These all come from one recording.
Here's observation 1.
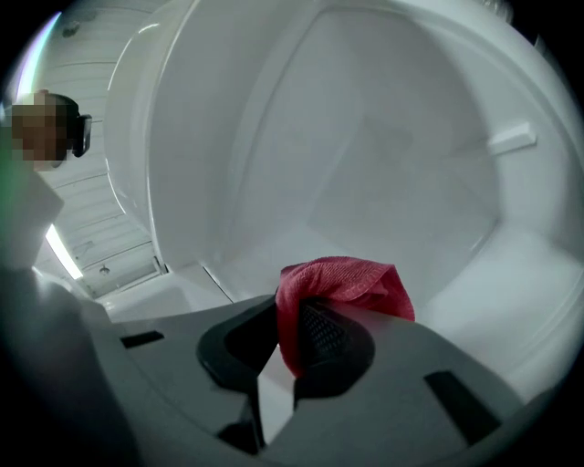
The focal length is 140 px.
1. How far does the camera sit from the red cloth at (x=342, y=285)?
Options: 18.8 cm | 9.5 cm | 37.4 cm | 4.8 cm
9.5 cm
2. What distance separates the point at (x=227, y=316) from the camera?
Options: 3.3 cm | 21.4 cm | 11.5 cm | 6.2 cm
6.2 cm
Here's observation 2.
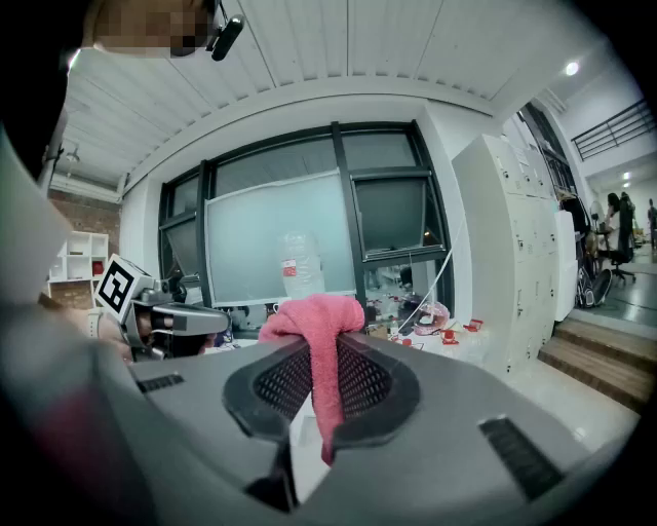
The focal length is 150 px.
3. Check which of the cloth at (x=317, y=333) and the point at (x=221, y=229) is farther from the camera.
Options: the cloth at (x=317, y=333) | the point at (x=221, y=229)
the point at (x=221, y=229)
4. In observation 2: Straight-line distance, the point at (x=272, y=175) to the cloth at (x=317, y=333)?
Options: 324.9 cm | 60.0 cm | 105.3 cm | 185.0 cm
185.0 cm
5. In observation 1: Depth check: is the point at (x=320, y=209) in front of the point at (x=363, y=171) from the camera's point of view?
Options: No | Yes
No
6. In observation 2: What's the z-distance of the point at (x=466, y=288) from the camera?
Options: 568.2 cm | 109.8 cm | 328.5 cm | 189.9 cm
109.8 cm
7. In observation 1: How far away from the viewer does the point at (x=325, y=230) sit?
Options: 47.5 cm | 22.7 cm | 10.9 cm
22.7 cm
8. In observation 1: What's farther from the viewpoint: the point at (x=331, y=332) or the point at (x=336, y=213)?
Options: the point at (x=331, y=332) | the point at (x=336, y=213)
the point at (x=336, y=213)
